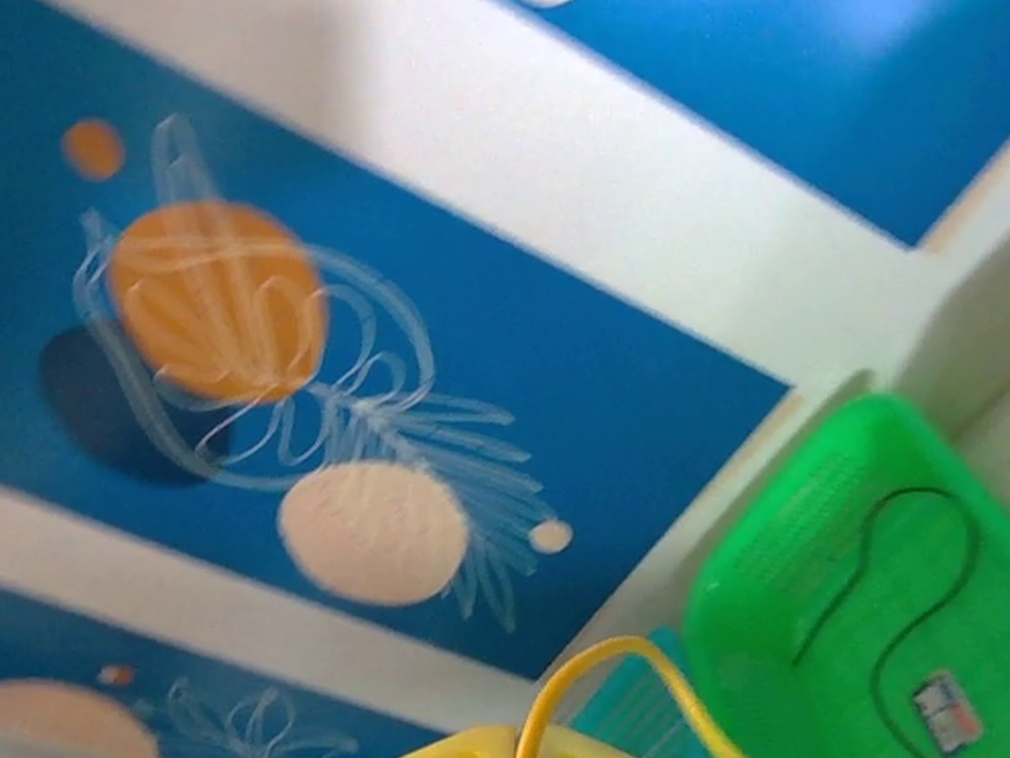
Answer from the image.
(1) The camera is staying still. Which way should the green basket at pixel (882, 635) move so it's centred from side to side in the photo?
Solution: left
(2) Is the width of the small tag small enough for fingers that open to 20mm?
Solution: nope
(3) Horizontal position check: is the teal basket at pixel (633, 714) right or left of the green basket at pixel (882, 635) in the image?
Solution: left
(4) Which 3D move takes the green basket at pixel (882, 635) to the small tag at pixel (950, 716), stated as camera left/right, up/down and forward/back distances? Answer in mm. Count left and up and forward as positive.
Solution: [-7, -38, -80]
